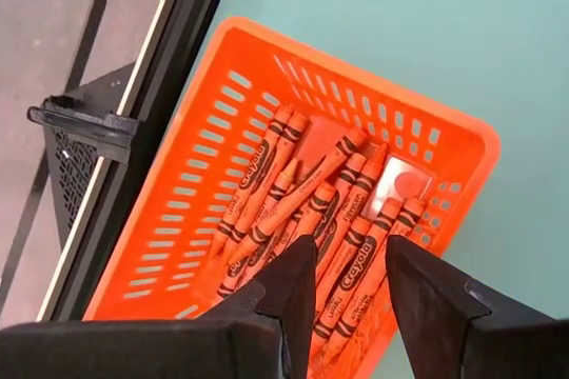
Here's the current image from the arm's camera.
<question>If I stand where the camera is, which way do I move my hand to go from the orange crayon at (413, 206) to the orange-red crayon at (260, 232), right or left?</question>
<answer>left</answer>
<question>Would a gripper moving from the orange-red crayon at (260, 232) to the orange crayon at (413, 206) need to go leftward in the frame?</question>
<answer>no</answer>
